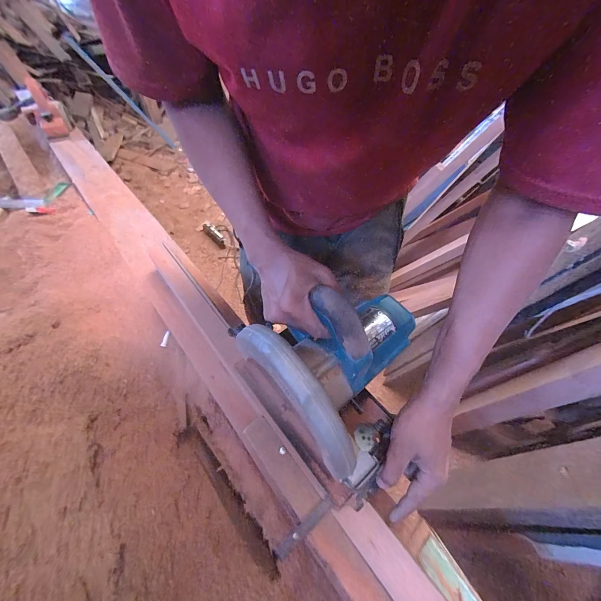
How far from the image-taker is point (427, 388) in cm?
32.2

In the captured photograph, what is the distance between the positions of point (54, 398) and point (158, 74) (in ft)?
1.48

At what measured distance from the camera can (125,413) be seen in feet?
1.58

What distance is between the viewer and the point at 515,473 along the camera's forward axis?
0.57m

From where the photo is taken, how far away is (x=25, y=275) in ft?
2.28

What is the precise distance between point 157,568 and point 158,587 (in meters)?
0.02

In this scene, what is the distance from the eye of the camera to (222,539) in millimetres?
425

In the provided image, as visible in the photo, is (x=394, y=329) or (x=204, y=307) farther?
(x=204, y=307)

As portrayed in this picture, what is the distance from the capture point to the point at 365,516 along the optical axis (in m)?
0.34

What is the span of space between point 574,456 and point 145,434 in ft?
2.32

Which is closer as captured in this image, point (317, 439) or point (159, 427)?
point (317, 439)

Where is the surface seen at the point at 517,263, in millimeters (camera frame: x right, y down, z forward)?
(214, -37, 285)

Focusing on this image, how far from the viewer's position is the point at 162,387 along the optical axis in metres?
0.55

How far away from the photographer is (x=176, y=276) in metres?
0.58

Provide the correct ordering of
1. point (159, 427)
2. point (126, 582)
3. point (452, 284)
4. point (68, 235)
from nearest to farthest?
1. point (126, 582)
2. point (159, 427)
3. point (68, 235)
4. point (452, 284)

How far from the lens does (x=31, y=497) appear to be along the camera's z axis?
1.016ft

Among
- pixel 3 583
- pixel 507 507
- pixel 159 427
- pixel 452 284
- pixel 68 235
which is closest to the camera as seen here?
pixel 3 583

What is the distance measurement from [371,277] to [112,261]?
0.63 m

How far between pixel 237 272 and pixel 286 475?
4.651 ft

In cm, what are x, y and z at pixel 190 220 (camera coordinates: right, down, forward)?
(-83.2, -60.2, 218.0)

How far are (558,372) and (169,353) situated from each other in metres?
0.83

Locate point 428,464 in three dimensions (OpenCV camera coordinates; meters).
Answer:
(0.141, 0.181, 0.318)

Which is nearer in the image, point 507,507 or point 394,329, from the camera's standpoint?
point 394,329
